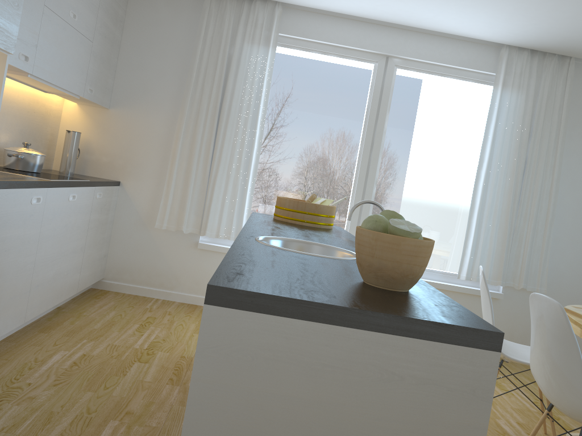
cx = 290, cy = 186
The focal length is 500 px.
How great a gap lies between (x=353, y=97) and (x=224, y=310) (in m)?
3.75

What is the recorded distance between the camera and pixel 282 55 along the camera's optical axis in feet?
14.8

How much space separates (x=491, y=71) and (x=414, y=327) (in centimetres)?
402

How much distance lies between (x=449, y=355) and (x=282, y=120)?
364 cm

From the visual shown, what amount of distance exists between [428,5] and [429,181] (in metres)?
1.53

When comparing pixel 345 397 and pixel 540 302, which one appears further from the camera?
pixel 540 302

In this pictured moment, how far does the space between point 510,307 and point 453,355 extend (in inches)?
155

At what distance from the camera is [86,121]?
4345mm

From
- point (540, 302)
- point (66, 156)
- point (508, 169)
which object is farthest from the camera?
point (508, 169)

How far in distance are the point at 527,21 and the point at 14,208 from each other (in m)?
3.71

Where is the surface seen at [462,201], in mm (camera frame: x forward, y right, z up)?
(4574, 1563, -141)

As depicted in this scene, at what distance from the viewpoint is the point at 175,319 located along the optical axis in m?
3.86

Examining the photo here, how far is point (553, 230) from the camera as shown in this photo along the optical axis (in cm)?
451

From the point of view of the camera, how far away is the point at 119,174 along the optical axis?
436 centimetres

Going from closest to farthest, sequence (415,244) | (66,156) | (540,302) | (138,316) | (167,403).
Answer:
(415,244) < (540,302) < (167,403) < (138,316) < (66,156)

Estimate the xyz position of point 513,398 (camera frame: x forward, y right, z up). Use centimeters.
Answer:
(341, 151, -144)

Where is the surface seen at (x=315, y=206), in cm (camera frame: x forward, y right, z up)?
(297, 15, -12)

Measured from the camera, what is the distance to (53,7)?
10.0ft

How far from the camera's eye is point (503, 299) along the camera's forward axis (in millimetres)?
4502

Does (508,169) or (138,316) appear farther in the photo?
(508,169)

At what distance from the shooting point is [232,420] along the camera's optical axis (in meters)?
0.99

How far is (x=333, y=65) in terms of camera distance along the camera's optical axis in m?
4.52

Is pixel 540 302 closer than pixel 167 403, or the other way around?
pixel 540 302
